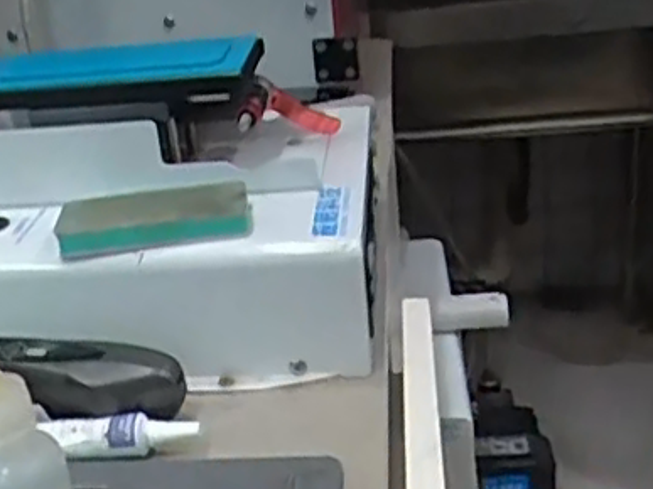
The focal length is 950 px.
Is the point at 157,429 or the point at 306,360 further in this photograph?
the point at 306,360

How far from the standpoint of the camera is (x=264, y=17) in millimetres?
991

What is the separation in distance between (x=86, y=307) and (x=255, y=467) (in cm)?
12.3

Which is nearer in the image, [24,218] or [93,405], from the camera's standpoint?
[93,405]

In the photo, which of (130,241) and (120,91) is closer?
(130,241)

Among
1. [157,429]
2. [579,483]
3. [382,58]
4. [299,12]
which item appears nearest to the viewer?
[157,429]

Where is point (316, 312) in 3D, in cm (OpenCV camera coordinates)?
(-0.5, 3.2, 45.1)

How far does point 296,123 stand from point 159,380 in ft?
0.665

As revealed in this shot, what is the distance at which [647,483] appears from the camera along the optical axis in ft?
5.239

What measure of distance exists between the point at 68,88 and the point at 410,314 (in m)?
0.232

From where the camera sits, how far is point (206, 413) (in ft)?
1.448

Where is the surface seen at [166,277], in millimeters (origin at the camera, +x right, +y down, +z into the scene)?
(-76, 16, 446)

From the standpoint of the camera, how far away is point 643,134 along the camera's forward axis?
4.699 feet

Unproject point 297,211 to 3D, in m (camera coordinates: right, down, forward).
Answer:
(-0.015, -0.017, 0.498)

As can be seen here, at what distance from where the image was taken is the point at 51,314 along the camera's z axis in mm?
454

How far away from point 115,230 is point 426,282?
0.574 m

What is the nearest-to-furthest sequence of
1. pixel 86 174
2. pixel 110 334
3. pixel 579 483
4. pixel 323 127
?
pixel 110 334, pixel 86 174, pixel 323 127, pixel 579 483

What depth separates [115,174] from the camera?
50.7 cm

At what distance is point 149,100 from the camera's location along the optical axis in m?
0.498

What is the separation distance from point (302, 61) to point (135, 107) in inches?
17.82

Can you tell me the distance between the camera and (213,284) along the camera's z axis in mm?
446

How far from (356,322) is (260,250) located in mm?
59

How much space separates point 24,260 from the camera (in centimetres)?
45.9
